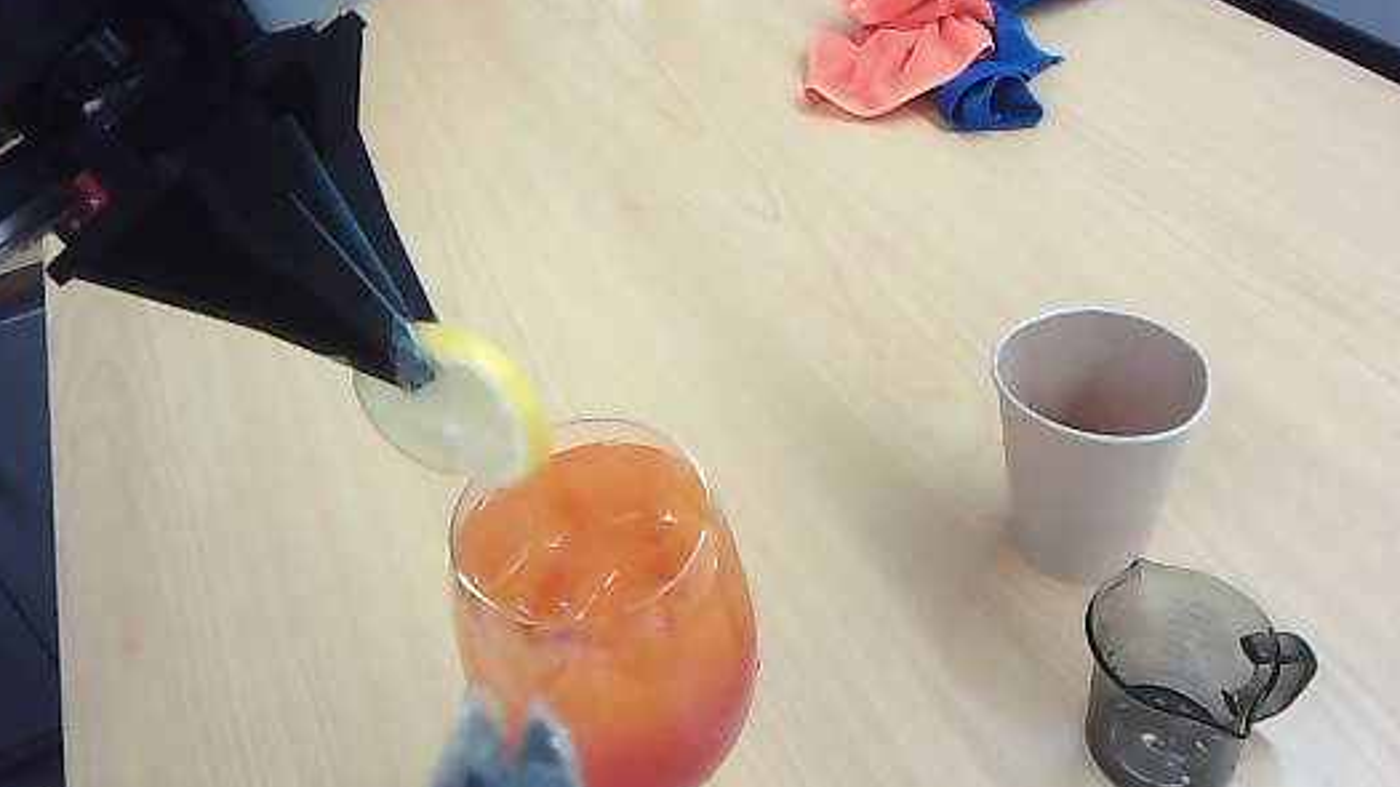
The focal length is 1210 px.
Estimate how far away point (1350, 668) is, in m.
0.448
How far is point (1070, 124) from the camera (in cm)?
75.5
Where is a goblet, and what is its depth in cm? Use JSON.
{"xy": [606, 630], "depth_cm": 27.6}
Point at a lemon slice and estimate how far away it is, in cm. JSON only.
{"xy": [460, 409], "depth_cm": 29.6}
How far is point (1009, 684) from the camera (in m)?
0.461
